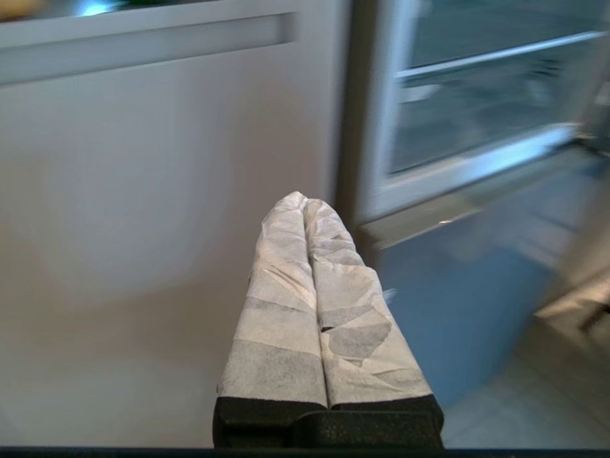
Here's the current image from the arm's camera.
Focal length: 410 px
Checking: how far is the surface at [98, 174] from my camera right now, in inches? 16.4 in
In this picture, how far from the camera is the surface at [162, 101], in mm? 416 mm
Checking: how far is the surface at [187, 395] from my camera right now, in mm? 720 mm
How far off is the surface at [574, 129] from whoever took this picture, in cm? 88.4 cm
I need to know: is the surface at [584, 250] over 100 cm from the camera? yes
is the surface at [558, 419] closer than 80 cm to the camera no
